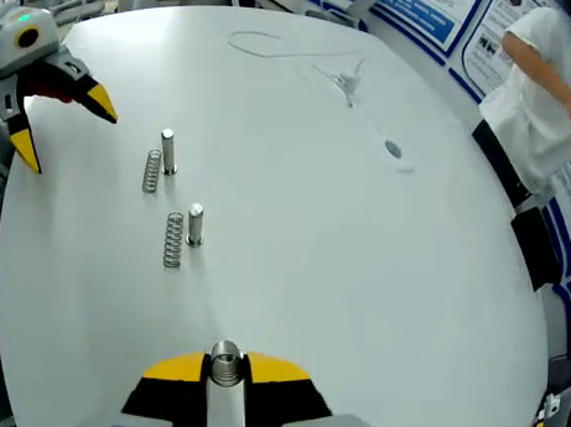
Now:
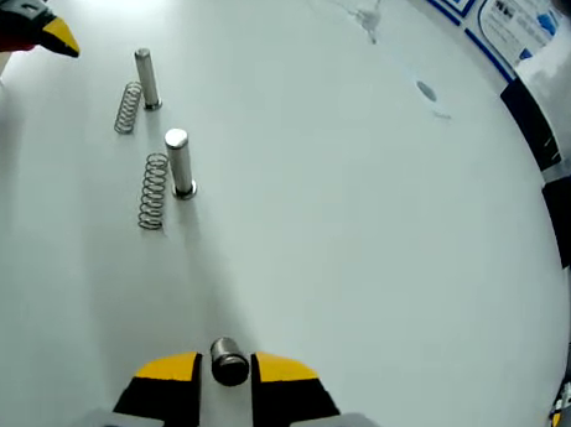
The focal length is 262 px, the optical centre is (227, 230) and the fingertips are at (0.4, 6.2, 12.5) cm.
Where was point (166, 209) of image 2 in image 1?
[182, 253]
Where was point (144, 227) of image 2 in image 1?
[167, 265]
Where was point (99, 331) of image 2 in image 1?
[129, 342]
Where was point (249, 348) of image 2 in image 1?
[245, 350]
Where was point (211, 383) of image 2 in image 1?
[214, 383]
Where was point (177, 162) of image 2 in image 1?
[193, 225]
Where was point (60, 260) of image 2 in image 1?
[99, 287]
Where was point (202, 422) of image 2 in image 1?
[209, 423]
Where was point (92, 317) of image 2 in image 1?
[124, 331]
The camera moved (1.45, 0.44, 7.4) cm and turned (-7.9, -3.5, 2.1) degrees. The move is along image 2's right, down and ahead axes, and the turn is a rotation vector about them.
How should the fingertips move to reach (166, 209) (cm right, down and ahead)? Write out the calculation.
Match in image 1: (182, 253)
Lens distortion: small
Without the rotation = (182, 253) rotated by (7.9, 3.5, -2.1) degrees = (199, 218)
Shift in x = 199 - 166 = 33 px
Pixels from centre = 199 - 227 = -28 px
Depth = (focal length × move right - pixels from centre × move ahead) / shift = (262 × 1.45 - (-28) × 7.4) / 33 = (379.9 - (-207.2)) / 33 = 587.1 / 33 = 17.8 cm
Right of the camera = (x - centre x) × depth / focal length = (166 - 227) × 17.8 / 262 = -4.1 cm
Down from the camera = (y - centre y) × depth / focal length = (209 - 230) × 17.8 / 262 = -1.4 cm
From the fingertips = (right, down, depth) - fingertips = (-4.1, -1.4, 17.8) - (0.4, 6.2, 12.5) = (-4.5, -7.6, 5.3) cm
If I closed now, would that point be between the fingertips? no
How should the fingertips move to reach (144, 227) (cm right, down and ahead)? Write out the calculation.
Match in image 1: (167, 265)
Lens distortion: small
Without the rotation = (167, 265) rotated by (7.9, 3.5, -2.1) degrees = (185, 230)
Shift in x = 185 - 144 = 41 px
Pixels from centre = 185 - 227 = -42 px
Depth = (focal length × move right - pixels from centre × move ahead) / shift = (262 × 1.45 - (-42) × 7.4) / 41 = (379.9 - (-310.8)) / 41 = 690.7 / 41 = 16.8 cm
Right of the camera ≈ -5.6 cm
Down from the camera ≈ -0.3 cm
From the fingertips = (right, down, depth) - fingertips = (-5.6, -0.3, 16.8) - (0.4, 6.2, 12.5) = (-6.0, -6.5, 4.3) cm
If I closed now, would that point be between the fingertips? no
